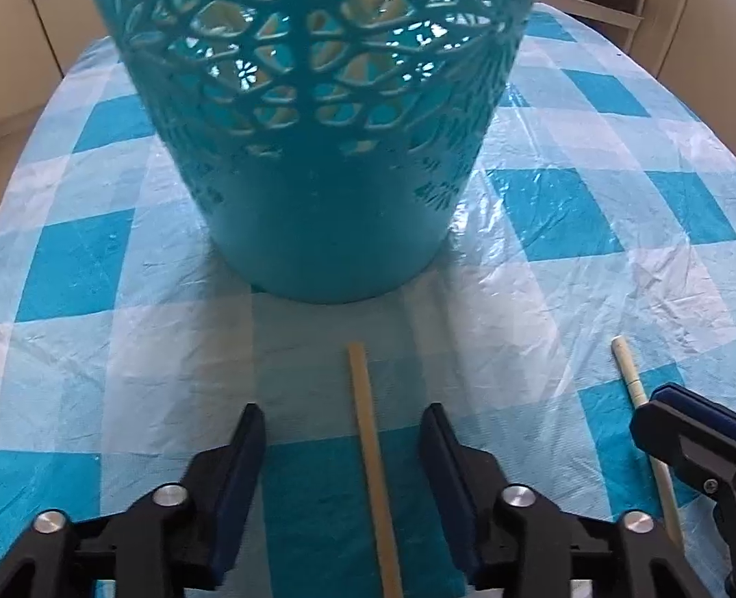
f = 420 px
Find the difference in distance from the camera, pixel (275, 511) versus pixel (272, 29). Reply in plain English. By about 0.051 m.
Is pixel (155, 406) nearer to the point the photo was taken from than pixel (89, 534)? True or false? False.
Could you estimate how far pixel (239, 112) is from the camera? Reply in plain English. Estimated at 0.077 m.
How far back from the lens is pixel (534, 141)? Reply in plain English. Its depth is about 0.208 m.
